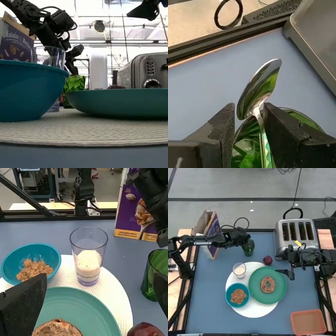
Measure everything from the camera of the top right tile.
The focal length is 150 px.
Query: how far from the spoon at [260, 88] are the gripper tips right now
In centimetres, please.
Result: 2.0 centimetres.
